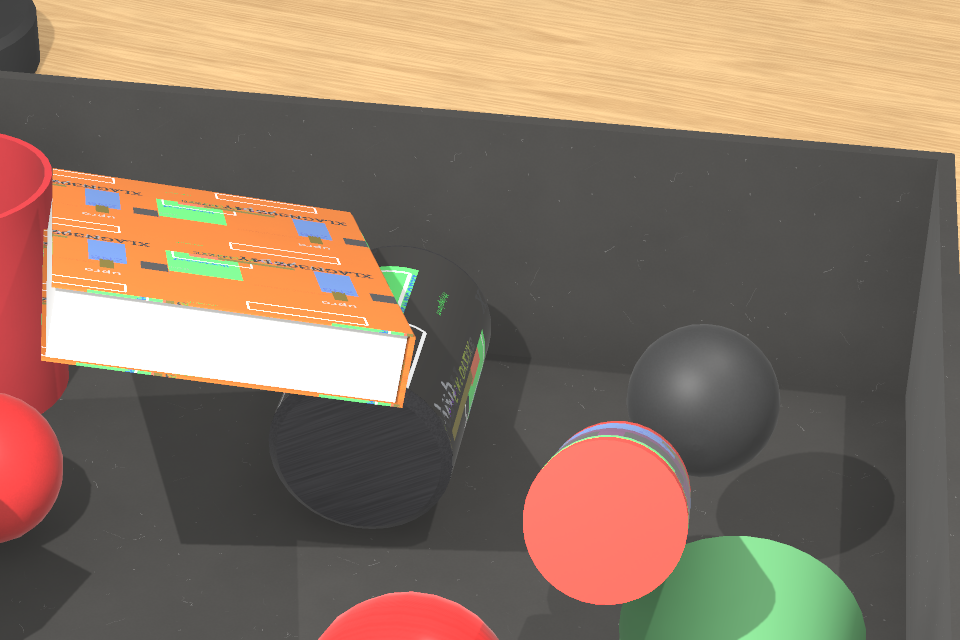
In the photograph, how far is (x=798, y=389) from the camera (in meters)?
1.036

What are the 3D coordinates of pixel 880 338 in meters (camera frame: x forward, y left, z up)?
(1.021, -0.175, -0.008)

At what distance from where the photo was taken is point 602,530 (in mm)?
725

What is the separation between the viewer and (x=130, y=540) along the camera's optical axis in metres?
0.932

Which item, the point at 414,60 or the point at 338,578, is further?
the point at 414,60

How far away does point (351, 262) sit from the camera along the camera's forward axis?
2.938 ft

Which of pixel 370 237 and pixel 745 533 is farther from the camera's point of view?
pixel 370 237

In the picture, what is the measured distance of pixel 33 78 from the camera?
1.022 metres

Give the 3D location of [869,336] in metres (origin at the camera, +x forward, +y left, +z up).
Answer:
(1.022, -0.170, -0.007)

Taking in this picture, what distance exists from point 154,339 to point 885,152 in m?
0.343

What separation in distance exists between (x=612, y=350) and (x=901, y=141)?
0.287 m

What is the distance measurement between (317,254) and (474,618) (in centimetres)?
17.7

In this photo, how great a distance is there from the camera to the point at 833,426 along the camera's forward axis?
3.318 ft

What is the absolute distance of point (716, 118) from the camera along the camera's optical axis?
50.08 inches

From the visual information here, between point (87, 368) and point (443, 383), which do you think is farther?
point (87, 368)

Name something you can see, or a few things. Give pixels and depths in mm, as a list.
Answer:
- bottle (609, 513): 725 mm
- book (218, 291): 816 mm

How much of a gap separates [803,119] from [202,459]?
44.6 centimetres

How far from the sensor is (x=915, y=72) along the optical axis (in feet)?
4.355
